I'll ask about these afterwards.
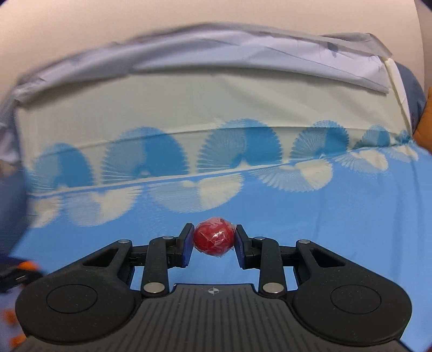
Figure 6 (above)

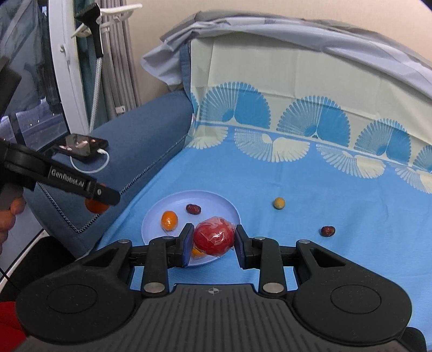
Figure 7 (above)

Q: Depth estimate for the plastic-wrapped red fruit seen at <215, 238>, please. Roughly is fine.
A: Approximately 12 centimeters
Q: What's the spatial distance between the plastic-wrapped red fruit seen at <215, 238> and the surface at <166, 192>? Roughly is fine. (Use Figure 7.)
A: Approximately 40 centimeters
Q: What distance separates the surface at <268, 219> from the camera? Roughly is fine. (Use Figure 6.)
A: Approximately 43 centimeters
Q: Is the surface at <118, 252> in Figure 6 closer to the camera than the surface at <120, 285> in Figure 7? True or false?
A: False
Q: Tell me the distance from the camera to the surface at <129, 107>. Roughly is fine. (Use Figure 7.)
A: Approximately 102 centimeters
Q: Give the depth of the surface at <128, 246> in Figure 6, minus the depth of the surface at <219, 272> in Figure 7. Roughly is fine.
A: -24 centimeters
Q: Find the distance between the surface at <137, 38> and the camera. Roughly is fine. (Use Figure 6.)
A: Approximately 51 centimeters
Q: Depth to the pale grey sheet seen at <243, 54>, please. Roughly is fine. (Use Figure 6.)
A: Approximately 49 centimeters
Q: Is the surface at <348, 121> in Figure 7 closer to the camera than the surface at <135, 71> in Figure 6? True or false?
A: False
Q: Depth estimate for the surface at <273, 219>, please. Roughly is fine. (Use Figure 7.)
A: Approximately 42 centimeters
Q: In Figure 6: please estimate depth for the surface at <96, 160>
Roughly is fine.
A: Approximately 54 centimeters
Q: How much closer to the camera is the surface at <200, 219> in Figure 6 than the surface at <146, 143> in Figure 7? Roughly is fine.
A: 7 centimeters
